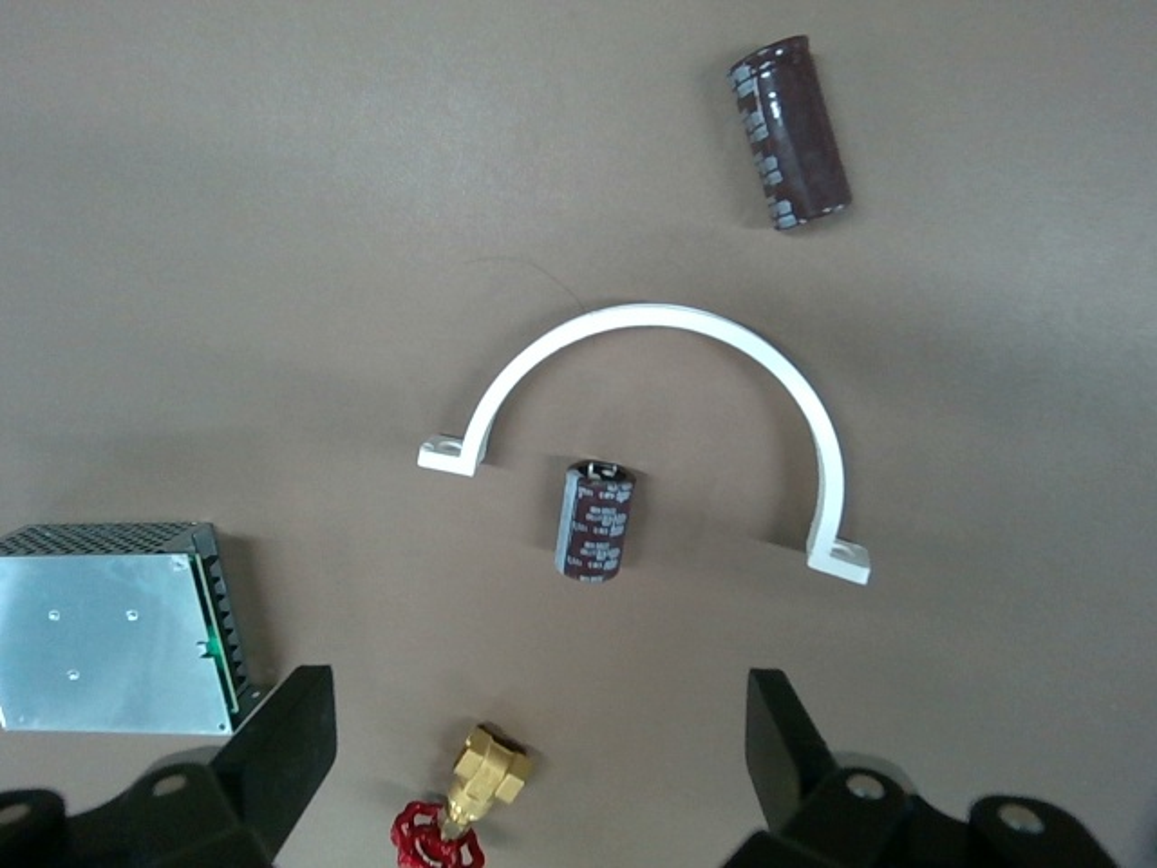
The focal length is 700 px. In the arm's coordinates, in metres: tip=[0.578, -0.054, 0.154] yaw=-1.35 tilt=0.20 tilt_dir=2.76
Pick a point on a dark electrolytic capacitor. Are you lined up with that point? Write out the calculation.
Dark electrolytic capacitor: pixel (599, 519)
Going straight down, the gripper lands at: (595, 510)
Offset right in the picture ~ 0.001 m
Offset up in the picture ~ -0.004 m
Picture right, in the arm's axes = (cos(yaw), sin(yaw)) = (cos(-1.35), sin(-1.35)) = (0.219, -0.976)
Picture up, in the arm's axes = (-sin(yaw), cos(yaw)) = (0.976, 0.219)
Move = offset right * picture right + offset up * picture up = 0.001 * (0.219, -0.976) + (-0.004) * (0.976, 0.219) = (-0.004, -0.002) m
Goal = tip + move = (0.578, -0.054) + (-0.004, -0.002) = (0.574, -0.056) m
Length of the move = sqrt((-0.004)**2 + (-0.002)**2) = 0.004 m
Lined up (within 0.02 m)? 0.004 < 0.02, so yes
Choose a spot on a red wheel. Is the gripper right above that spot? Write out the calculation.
Red wheel: pixel (431, 841)
Going straight down, the gripper lands at: (595, 510)
Offset right in the picture ~ -0.089 m
Offset up in the picture ~ -0.186 m
Picture right, in the arm's axes = (cos(yaw), sin(yaw)) = (cos(-1.35), sin(-1.35)) = (0.219, -0.976)
Picture up, in the arm's axes = (-sin(yaw), cos(yaw)) = (0.976, 0.219)
Move = offset right * picture right + offset up * picture up = -0.089 * (0.219, -0.976) + (-0.186) * (0.976, 0.219) = (-0.201, 0.046) m
Goal = tip + move = (0.578, -0.054) + (-0.201, 0.046) = (0.377, -0.008) m
Length of the move = sqrt((-0.201)**2 + 0.046**2) = 0.206 m
Lined up (within 0.02 m)? 0.206 >= 0.02, so no
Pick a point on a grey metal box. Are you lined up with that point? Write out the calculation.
Grey metal box: pixel (109, 624)
Going straight down, the gripper lands at: (595, 510)
Offset right in the picture ~ -0.234 m
Offset up in the picture ~ -0.061 m
Picture right, in the arm's axes = (cos(yaw), sin(yaw)) = (cos(-1.35), sin(-1.35)) = (0.219, -0.976)
Picture up, in the arm's axes = (-sin(yaw), cos(yaw)) = (0.976, 0.219)
Move = offset right * picture right + offset up * picture up = -0.234 * (0.219, -0.976) + (-0.061) * (0.976, 0.219) = (-0.111, 0.215) m
Goal = tip + move = (0.578, -0.054) + (-0.111, 0.215) = (0.467, 0.161) m
Length of the move = sqrt((-0.111)**2 + 0.215**2) = 0.242 m
Lined up (within 0.02 m)? 0.242 >= 0.02, so no
